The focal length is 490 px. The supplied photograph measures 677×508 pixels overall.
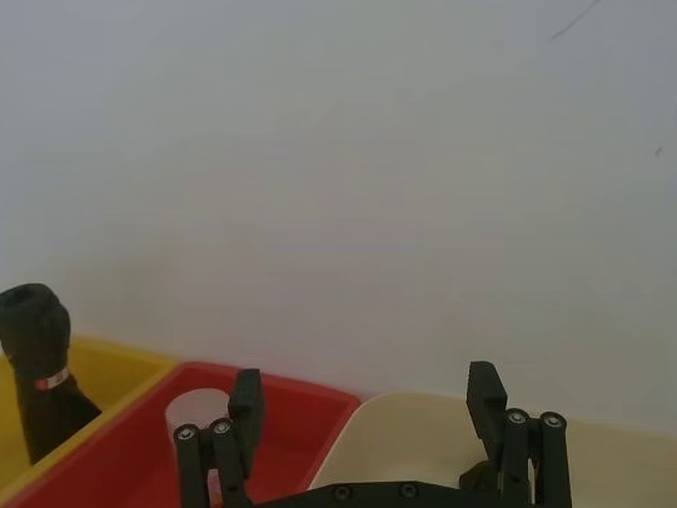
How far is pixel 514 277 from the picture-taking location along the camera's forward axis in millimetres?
352

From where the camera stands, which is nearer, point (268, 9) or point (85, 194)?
point (268, 9)

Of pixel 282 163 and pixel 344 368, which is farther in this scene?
pixel 344 368

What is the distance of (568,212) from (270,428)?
12.12 inches

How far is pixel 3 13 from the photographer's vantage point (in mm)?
429

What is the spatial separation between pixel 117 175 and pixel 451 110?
0.301 meters

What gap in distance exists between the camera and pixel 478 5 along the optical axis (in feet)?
0.977

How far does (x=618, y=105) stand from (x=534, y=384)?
0.208 m

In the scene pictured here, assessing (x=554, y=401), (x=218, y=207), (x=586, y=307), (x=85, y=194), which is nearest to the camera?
(x=586, y=307)

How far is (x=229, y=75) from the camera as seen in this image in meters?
0.377

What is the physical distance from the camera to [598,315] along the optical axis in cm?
33.9

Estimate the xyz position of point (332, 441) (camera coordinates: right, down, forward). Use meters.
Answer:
(-0.005, 0.138, 0.358)

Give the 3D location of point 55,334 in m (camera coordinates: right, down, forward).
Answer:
(-0.225, 0.064, 0.390)

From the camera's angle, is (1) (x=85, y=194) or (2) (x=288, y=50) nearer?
(2) (x=288, y=50)

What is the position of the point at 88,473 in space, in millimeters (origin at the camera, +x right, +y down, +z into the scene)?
(-183, 161, 355)

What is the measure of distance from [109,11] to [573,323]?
1.401 ft

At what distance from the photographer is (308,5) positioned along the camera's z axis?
34.0cm

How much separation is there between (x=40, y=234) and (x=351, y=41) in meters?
0.374

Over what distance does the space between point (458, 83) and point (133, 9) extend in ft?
0.849

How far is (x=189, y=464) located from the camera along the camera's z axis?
0.455ft

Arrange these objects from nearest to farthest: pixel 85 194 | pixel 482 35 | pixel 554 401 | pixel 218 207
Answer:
pixel 482 35 → pixel 554 401 → pixel 218 207 → pixel 85 194

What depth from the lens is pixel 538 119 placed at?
310 mm

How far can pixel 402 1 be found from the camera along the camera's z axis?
1.035ft
